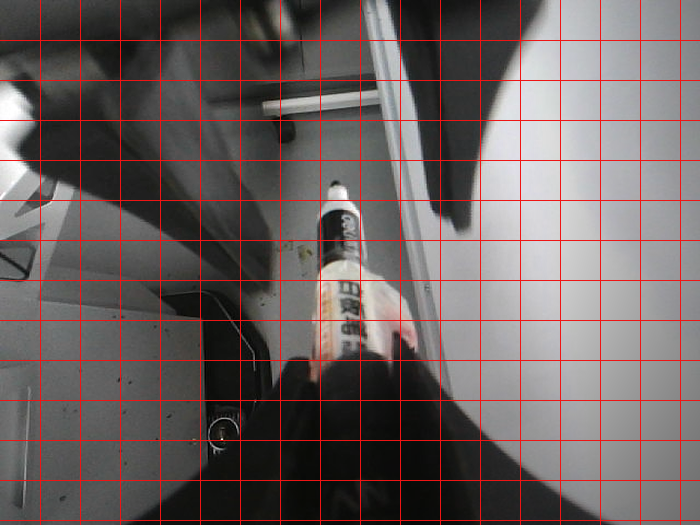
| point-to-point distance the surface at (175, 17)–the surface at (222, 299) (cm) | 99.0 |
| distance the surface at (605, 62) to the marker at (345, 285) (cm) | 27.1 |
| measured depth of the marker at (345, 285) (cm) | 13.8 |
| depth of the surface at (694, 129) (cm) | 28.0 |
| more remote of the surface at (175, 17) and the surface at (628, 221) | surface at (628, 221) |
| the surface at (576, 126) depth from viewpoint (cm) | 33.8 |
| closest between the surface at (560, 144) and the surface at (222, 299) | surface at (560, 144) |
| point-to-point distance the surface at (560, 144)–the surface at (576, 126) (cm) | 1.4 |
